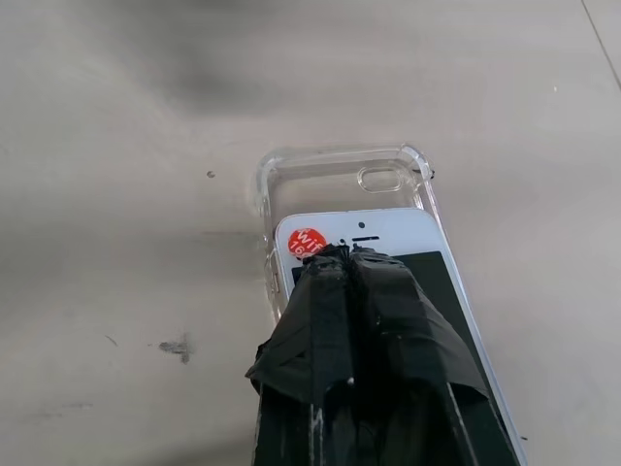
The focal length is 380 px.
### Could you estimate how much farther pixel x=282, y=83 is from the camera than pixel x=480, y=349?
2.3 cm.

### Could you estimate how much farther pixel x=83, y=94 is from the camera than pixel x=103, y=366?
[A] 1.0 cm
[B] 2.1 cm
[B] 2.1 cm

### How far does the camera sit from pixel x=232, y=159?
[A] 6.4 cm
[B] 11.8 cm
[B] 11.8 cm

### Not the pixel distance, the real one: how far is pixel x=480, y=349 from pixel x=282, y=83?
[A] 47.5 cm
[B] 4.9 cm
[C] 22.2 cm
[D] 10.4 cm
[D] 10.4 cm

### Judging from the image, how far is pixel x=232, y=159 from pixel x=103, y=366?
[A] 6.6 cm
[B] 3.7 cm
[A] 6.6 cm

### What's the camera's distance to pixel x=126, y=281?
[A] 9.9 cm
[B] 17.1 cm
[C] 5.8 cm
[A] 9.9 cm

